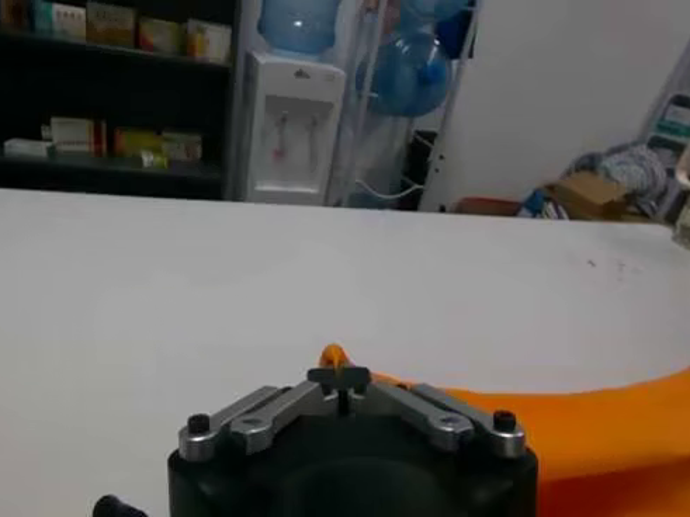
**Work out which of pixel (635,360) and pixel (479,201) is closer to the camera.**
pixel (635,360)

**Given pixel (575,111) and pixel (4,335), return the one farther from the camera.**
pixel (575,111)

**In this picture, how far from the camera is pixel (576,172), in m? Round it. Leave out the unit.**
2.5

